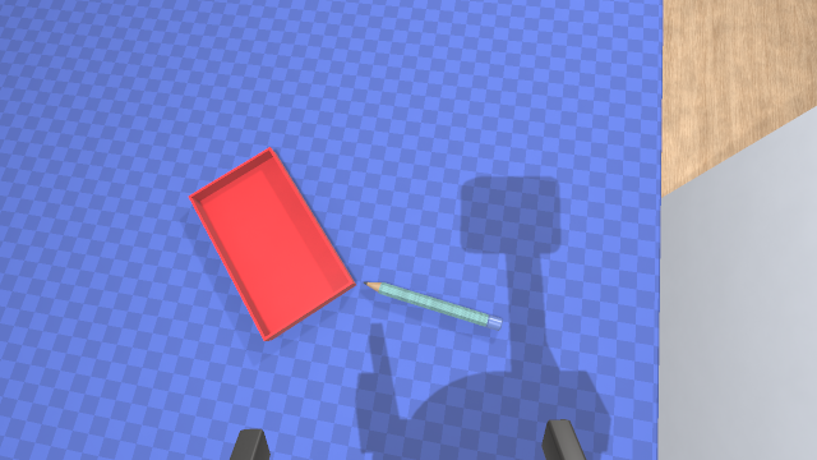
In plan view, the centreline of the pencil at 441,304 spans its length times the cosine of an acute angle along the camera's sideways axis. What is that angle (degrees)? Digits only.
17

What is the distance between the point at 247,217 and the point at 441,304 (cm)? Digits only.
16.2

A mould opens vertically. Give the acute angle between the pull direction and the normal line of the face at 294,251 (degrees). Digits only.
0

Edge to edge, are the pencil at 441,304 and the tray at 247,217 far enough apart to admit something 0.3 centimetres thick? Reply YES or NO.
YES

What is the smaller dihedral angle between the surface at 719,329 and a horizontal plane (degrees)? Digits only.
90

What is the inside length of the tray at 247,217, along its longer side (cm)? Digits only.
12.3

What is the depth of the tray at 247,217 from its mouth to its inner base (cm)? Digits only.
1.1

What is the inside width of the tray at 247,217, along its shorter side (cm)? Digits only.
6.8

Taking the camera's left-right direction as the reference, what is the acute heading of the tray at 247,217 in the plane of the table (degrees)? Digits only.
57

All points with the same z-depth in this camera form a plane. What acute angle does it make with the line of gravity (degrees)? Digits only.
75

